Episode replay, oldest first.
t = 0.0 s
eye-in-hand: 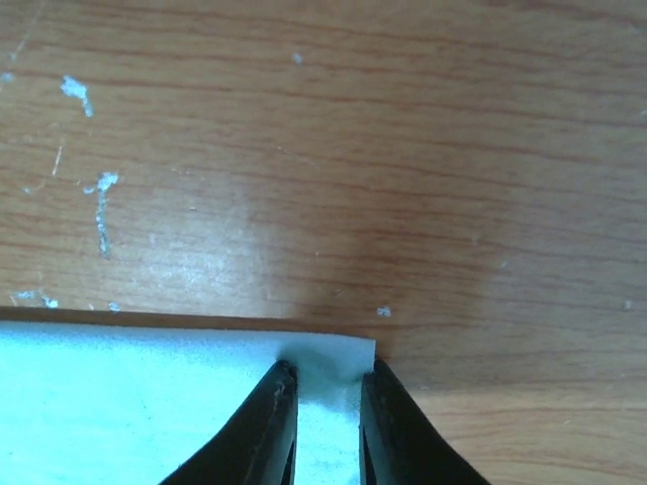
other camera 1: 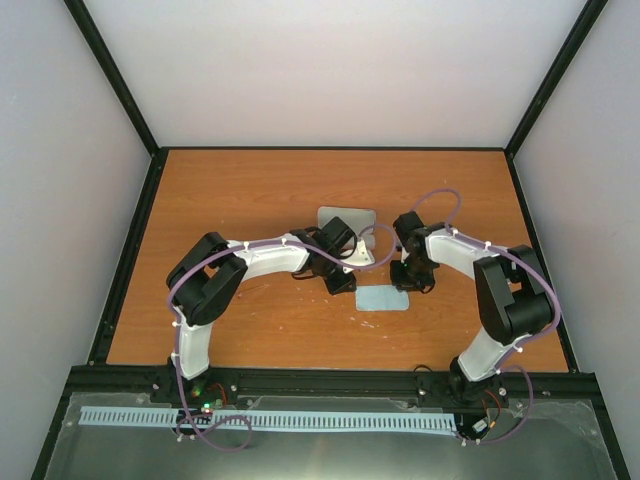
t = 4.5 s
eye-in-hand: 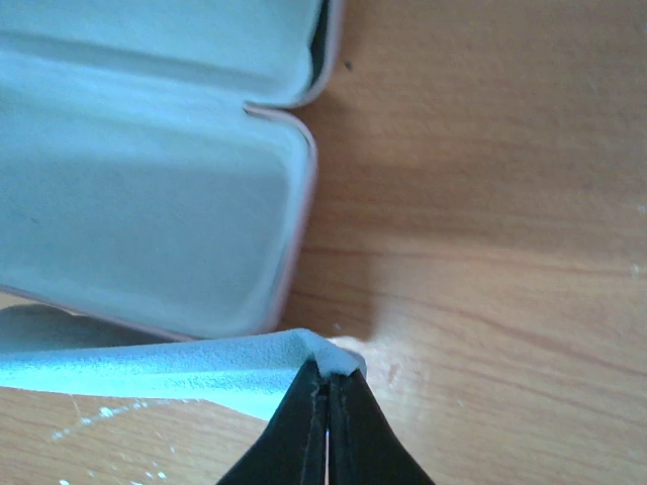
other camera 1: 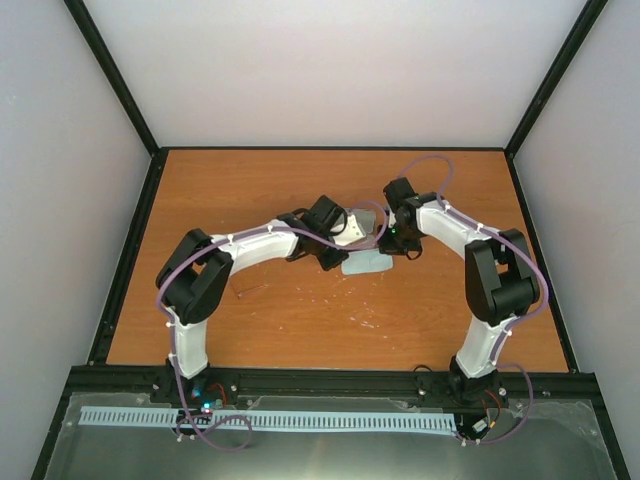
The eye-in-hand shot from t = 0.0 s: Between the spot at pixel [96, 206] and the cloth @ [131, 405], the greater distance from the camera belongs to the cloth @ [131, 405].
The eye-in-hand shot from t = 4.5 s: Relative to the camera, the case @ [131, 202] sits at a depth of 12 cm.
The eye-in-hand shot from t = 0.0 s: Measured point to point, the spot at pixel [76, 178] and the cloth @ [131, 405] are 6 cm apart.
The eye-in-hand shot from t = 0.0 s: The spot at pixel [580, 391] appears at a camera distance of 9 cm.
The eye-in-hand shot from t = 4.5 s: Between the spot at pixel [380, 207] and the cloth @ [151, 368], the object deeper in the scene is the spot at pixel [380, 207].
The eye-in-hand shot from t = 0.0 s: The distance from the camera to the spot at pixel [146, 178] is 8 cm.
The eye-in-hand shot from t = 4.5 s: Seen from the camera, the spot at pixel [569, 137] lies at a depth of 11 cm.
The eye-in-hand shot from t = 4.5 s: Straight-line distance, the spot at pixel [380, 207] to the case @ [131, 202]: 8 cm.
